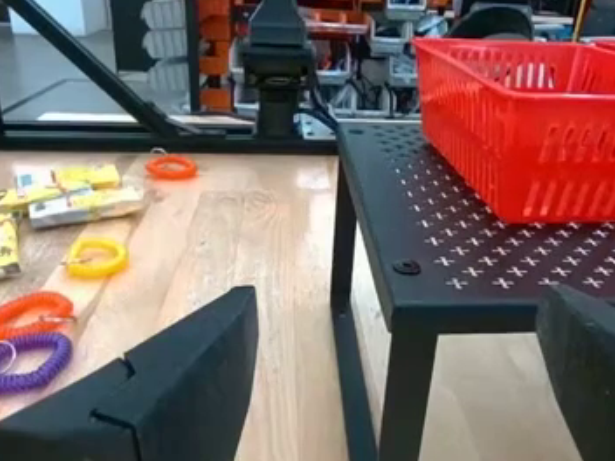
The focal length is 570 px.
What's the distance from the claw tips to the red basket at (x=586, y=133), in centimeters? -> 13.5 cm
